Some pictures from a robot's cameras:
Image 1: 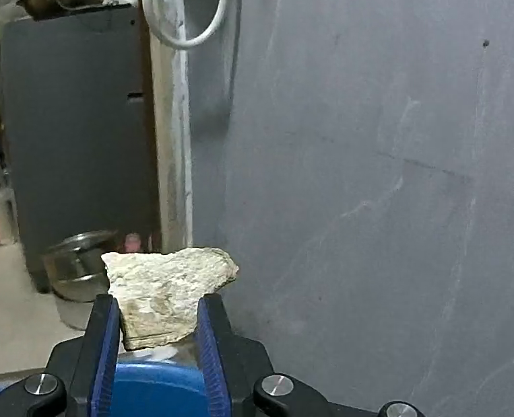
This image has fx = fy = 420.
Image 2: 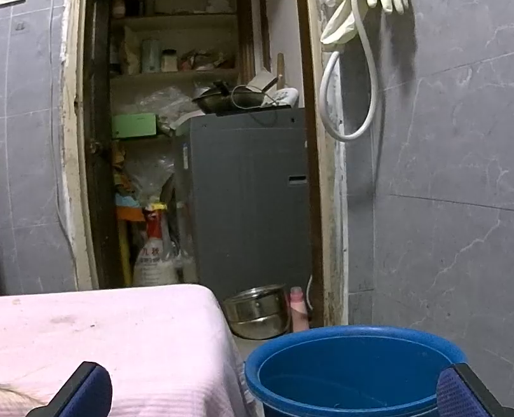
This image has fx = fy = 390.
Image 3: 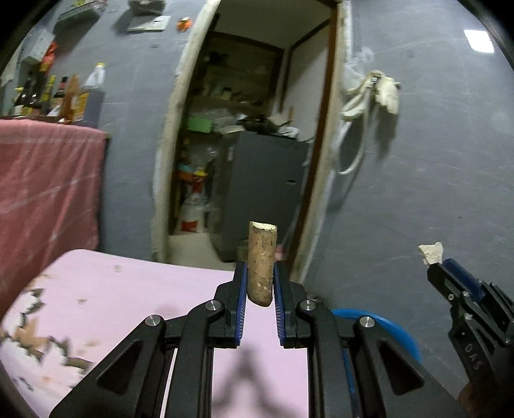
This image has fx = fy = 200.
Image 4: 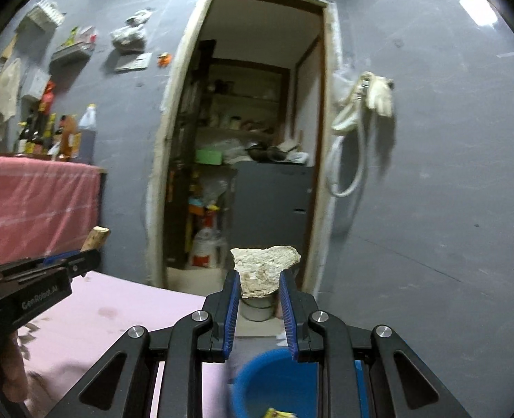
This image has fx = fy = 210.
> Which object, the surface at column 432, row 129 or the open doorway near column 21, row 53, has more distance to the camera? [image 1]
The open doorway near column 21, row 53.
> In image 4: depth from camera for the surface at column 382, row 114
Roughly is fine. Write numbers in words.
Five hundred seventy-three millimetres.
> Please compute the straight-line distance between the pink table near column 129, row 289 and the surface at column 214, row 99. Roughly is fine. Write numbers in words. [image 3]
One thousand nine hundred thirty-seven millimetres.
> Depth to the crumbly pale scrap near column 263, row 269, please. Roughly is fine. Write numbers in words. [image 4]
One hundred thirty-nine millimetres.
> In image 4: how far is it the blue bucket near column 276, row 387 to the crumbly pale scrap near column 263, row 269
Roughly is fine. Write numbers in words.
Three hundred seventy millimetres.
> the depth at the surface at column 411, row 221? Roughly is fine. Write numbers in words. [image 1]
Four hundred ninety-six millimetres.
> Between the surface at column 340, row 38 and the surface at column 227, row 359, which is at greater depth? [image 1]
The surface at column 340, row 38.
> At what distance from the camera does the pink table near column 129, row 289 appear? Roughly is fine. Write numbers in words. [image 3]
Two hundred forty-two millimetres.
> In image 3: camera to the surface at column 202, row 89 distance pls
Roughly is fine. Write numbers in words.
One thousand six hundred four millimetres.
